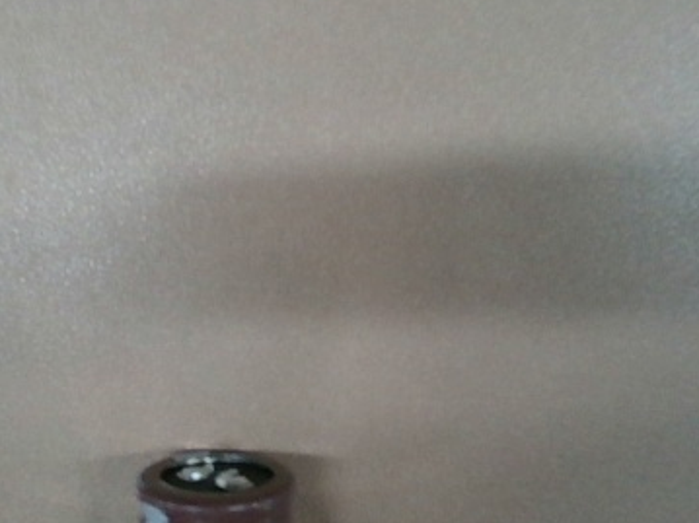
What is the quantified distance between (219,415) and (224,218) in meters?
0.040

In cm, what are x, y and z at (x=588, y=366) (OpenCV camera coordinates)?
(4.6, 2.1, 15.2)

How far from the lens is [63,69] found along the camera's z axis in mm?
144

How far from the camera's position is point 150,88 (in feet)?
0.477

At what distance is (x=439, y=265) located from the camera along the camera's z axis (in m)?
0.150

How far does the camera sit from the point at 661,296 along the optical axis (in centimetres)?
15.2

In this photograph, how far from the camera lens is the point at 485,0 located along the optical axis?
0.482ft

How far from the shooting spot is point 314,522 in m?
0.151

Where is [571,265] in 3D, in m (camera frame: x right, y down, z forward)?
(0.042, 0.001, 0.151)

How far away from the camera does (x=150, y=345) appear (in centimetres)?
14.8

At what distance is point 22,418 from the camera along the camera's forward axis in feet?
0.485

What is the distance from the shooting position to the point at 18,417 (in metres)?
0.148

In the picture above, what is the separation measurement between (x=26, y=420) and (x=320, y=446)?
6.1 centimetres

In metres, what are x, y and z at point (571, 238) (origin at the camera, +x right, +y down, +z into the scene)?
(0.041, -0.004, 0.150)

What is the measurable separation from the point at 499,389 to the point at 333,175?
0.053m

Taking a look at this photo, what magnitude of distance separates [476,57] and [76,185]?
0.080 metres

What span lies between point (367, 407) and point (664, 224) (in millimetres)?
66

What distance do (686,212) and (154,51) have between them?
0.343ft
